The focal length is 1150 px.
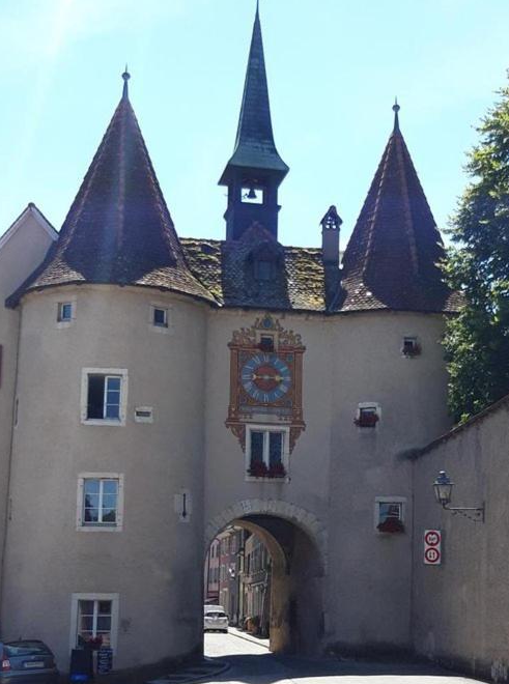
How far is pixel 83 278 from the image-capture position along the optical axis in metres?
32.4

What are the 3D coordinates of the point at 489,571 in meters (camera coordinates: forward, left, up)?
(24.58, -5.03, -4.91)

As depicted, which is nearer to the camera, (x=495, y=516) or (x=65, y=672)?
(x=495, y=516)

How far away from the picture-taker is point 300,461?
114 feet

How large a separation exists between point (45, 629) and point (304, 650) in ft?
29.9

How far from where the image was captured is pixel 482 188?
3353 cm

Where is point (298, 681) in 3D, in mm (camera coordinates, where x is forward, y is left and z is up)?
(24527, -928, -7229)

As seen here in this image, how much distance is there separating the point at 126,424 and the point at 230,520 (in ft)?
15.6

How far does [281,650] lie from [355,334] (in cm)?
1208

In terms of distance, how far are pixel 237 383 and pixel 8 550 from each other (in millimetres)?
8230

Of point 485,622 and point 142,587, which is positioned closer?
point 485,622

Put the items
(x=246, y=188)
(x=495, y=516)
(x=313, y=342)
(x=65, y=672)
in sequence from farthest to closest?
(x=246, y=188), (x=313, y=342), (x=65, y=672), (x=495, y=516)

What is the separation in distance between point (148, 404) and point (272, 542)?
995 centimetres

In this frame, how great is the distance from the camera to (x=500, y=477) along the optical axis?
24201mm

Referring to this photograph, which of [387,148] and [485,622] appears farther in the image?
[387,148]

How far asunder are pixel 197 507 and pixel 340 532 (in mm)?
4365

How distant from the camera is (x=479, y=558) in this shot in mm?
25489

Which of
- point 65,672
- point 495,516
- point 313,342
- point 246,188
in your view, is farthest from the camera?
point 246,188

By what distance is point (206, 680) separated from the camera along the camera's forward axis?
2760 cm

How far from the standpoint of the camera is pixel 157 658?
101ft

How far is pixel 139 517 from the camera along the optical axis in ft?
103

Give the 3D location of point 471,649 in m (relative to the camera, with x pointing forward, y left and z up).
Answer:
(25.54, -4.81, -6.83)

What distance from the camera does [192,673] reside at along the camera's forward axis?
29872 millimetres
